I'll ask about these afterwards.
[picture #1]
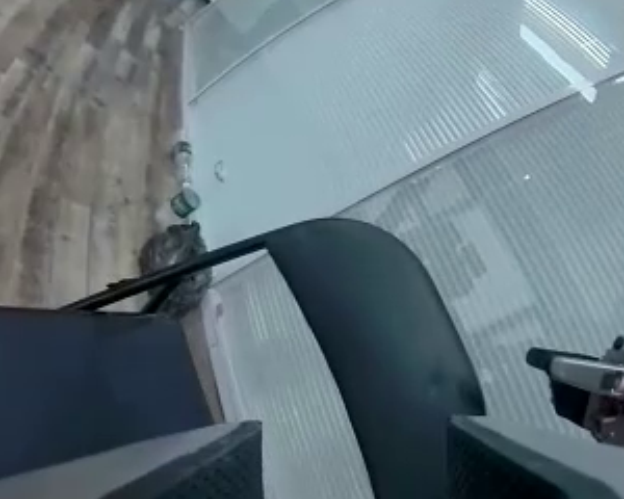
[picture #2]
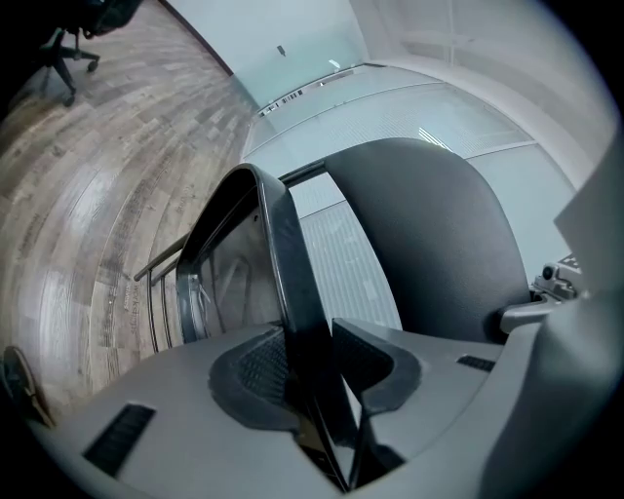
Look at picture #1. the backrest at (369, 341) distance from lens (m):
0.400
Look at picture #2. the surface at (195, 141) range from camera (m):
0.809
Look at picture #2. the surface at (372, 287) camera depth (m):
0.512
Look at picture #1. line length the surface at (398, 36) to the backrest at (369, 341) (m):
1.235
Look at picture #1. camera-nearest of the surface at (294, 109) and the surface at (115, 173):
surface at (115, 173)
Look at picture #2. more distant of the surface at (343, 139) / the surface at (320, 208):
surface at (343, 139)
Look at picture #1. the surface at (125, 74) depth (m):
1.351
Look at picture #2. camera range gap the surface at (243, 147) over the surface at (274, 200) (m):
1.364
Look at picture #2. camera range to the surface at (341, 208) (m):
0.667
